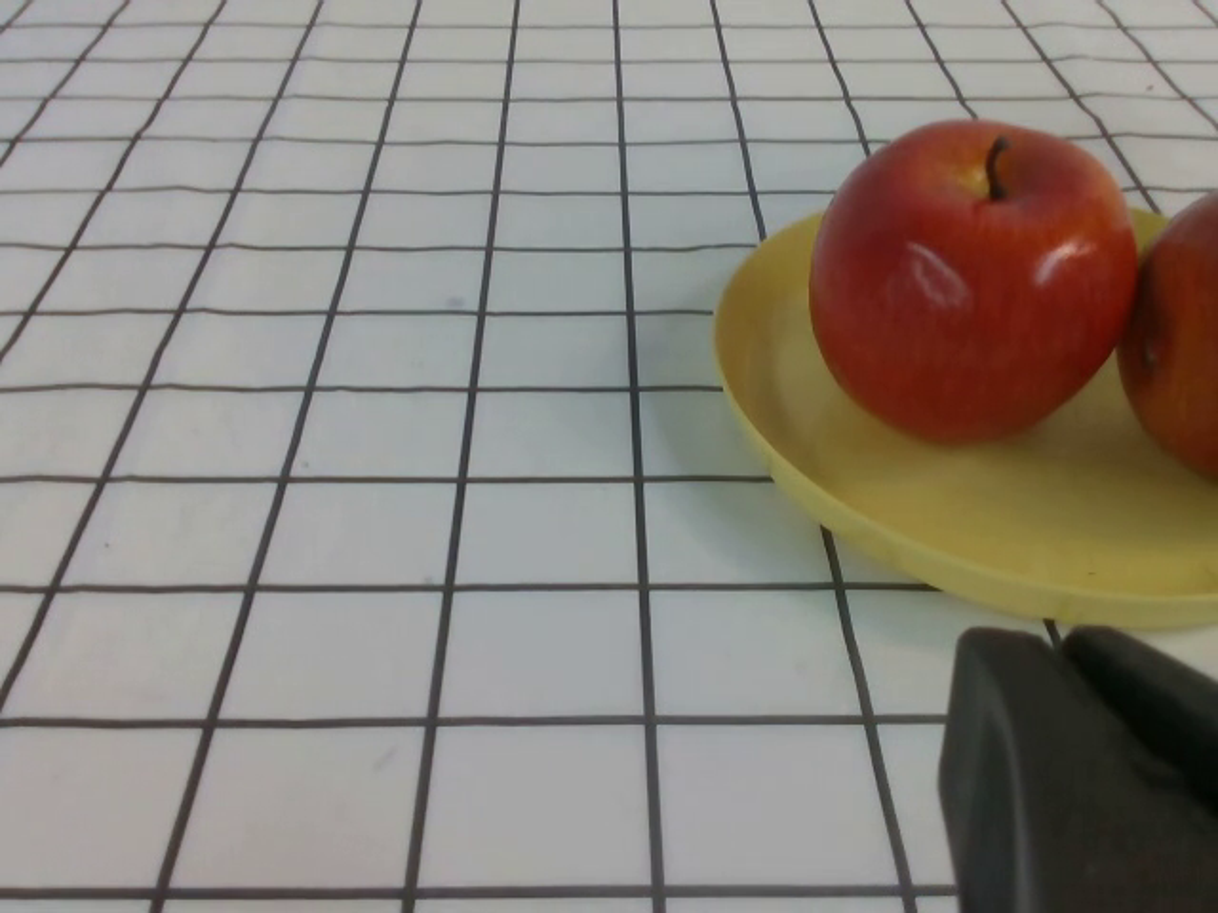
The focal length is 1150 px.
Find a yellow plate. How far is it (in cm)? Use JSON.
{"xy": [1072, 524], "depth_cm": 29.3}
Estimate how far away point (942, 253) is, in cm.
26.8
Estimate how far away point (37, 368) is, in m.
0.35
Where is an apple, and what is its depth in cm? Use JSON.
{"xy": [975, 280], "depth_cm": 26.6}
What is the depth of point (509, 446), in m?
0.32
